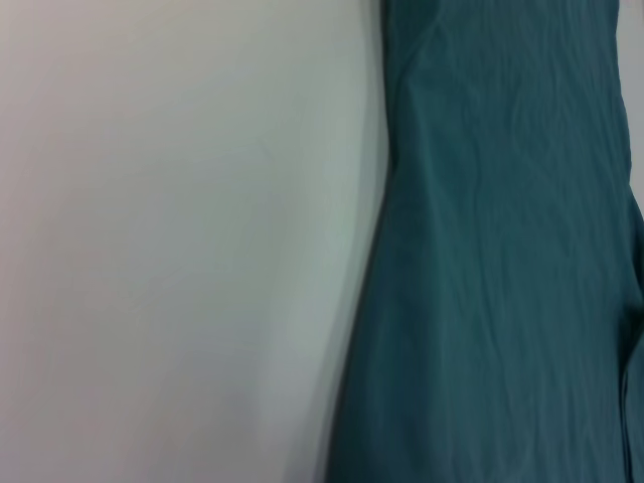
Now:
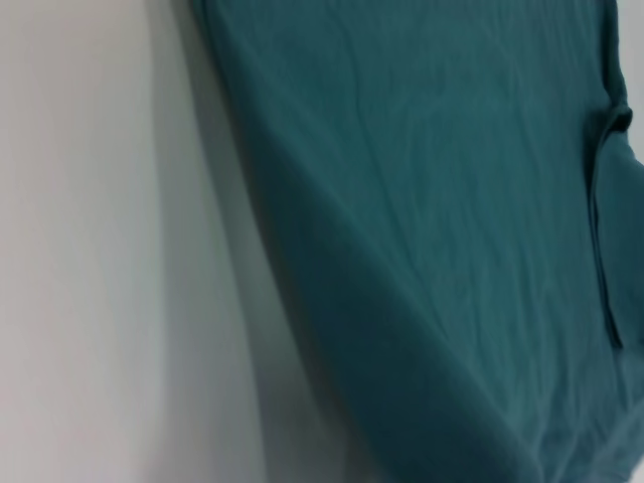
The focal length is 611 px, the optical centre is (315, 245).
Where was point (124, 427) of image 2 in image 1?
out of view
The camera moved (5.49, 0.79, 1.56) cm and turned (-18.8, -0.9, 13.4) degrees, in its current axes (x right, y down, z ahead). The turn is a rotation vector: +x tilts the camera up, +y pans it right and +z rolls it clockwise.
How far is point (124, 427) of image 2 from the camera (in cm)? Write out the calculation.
Match in image 1: out of view, so can't triangulate
Depth by eye ≈ 17.2 cm
